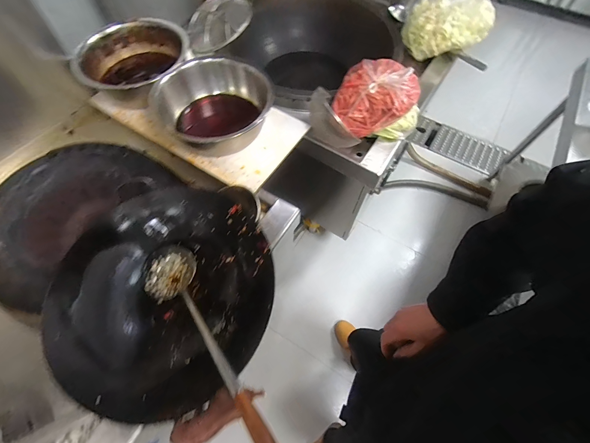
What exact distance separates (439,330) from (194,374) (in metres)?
0.460

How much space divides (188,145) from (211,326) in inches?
21.90

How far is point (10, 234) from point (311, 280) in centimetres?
121.5

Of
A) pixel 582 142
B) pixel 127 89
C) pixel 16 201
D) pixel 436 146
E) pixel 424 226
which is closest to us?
pixel 16 201

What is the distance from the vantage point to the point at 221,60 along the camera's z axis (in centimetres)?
83.1

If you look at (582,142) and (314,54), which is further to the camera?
(314,54)

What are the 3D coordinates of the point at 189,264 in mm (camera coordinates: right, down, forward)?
(-264, 107, 719)

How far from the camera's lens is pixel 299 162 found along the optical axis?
1.320 m

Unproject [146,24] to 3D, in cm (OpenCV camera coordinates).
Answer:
(-52.7, -70.0, 101.8)

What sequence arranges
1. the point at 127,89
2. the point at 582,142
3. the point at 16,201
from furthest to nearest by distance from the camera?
the point at 582,142 > the point at 127,89 > the point at 16,201

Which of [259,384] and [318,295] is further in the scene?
[318,295]

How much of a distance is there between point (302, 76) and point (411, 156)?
2.822 ft

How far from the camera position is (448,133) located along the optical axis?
6.677ft

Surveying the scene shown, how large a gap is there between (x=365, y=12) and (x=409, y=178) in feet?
3.311

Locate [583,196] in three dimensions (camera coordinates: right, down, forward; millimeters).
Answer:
(325, -28, 322)

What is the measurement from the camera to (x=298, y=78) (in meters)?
1.646

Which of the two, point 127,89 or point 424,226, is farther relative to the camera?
point 424,226

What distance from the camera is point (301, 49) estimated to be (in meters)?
1.512

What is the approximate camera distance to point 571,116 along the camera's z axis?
1.105m

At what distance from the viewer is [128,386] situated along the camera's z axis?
537 millimetres

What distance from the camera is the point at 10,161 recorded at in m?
0.883

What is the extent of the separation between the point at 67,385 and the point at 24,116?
1.397 metres

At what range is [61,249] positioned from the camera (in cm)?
73.8
